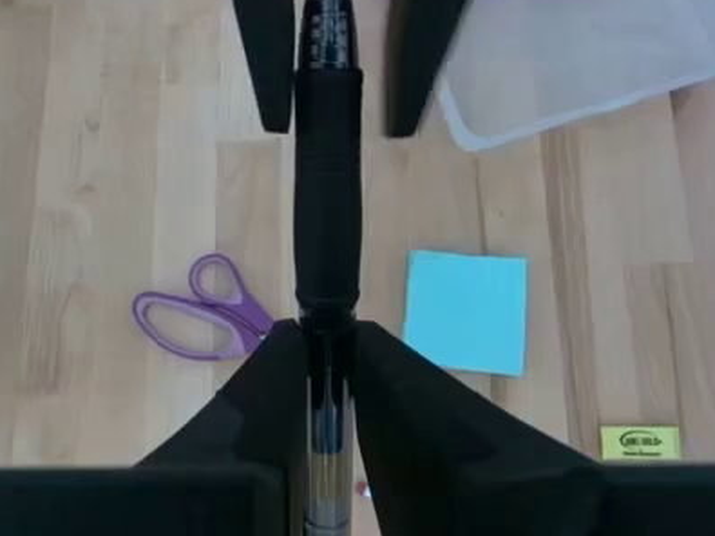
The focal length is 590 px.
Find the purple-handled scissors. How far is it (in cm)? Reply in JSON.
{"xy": [234, 312], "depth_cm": 40.6}
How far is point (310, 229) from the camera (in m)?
0.095
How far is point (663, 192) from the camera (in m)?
0.403
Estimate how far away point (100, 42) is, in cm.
47.0
